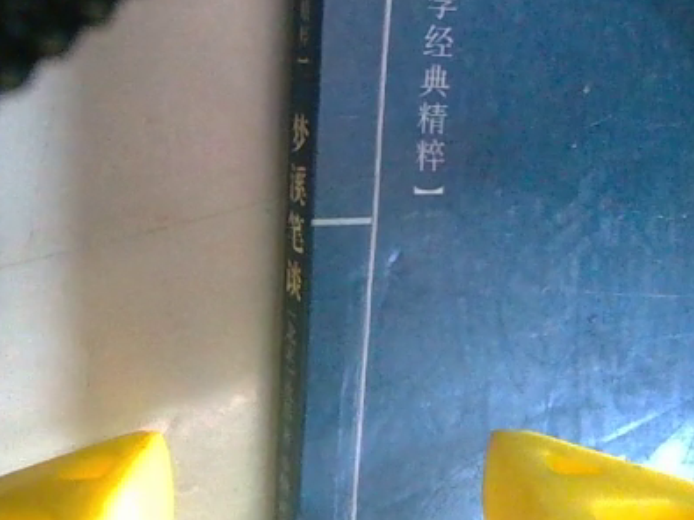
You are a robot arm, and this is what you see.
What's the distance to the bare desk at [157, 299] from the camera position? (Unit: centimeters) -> 9.9 cm
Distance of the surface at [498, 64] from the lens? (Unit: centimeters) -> 9.9 cm
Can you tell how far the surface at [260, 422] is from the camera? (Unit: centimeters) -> 11.2 cm
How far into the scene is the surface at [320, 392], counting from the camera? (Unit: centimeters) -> 10.5 cm
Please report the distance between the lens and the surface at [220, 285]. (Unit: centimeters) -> 10.2 cm
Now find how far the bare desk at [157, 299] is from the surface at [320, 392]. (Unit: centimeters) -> 2.8 cm
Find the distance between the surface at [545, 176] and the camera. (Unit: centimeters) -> 10.8 cm
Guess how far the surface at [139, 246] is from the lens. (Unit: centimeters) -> 9.6 cm
